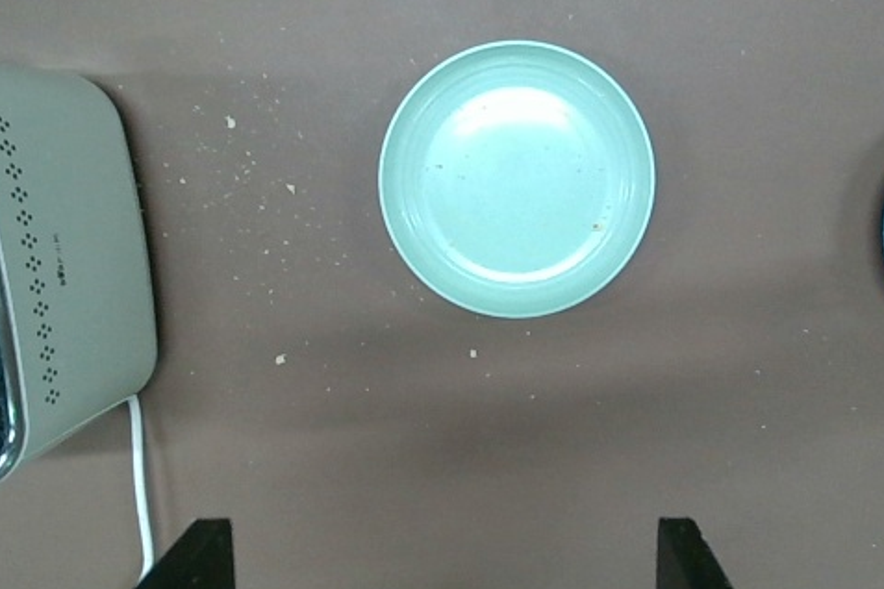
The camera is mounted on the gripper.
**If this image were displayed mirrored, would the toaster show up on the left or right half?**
Right

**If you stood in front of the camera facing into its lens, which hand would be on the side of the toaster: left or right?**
Right

